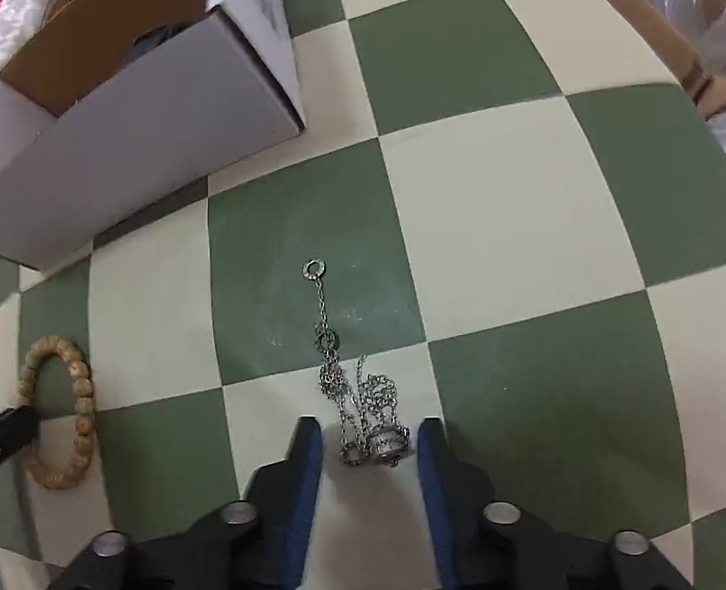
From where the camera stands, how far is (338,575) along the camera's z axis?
0.12 meters

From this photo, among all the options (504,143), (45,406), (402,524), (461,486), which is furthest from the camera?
(45,406)

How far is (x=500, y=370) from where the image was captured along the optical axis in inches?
4.84

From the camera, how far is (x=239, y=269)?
0.510ft

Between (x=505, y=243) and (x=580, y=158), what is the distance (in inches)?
1.71

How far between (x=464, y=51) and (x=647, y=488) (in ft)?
0.57

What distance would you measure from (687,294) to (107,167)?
0.705ft

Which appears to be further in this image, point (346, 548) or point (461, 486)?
point (346, 548)

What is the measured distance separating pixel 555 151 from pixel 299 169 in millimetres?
94

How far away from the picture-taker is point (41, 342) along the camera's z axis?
17.6 cm

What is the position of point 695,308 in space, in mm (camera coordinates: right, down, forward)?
(107, 3, 109)

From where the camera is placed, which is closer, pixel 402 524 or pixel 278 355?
pixel 402 524

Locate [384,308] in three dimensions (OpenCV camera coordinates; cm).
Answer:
(0.7, 0.4, 13.7)

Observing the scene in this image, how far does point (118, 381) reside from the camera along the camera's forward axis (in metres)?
0.16

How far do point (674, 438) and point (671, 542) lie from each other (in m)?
0.03

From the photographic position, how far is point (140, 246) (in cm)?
17.4

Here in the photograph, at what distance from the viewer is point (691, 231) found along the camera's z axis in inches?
4.54

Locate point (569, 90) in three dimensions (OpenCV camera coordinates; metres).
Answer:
(0.078, -0.080, 0.139)

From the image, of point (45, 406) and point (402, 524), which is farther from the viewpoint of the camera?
point (45, 406)

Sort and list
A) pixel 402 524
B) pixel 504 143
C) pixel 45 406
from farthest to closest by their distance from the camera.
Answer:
1. pixel 45 406
2. pixel 504 143
3. pixel 402 524

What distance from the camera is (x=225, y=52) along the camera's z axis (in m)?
0.11

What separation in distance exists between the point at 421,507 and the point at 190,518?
87mm

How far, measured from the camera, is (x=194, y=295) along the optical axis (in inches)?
6.25
